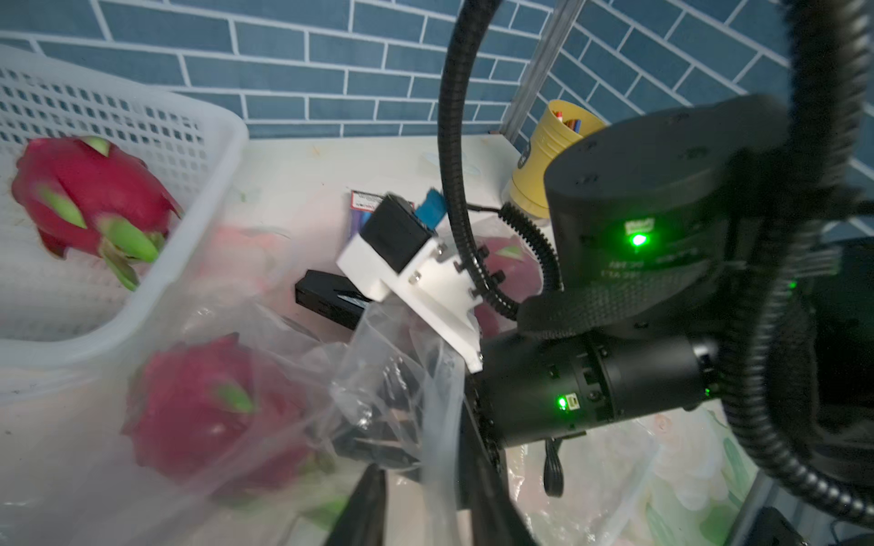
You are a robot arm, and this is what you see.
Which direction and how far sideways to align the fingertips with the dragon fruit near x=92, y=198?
26.1 centimeters to the left
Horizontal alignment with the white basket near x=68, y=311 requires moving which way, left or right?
left
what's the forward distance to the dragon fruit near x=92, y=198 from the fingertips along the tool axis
about 18.2 centimeters
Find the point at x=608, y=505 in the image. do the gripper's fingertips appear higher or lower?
higher
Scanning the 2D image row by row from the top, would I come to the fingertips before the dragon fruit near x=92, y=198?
no
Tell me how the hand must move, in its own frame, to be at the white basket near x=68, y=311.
30.2 centimeters to the left; 4.0 centimeters down; 16.0 centimeters forward
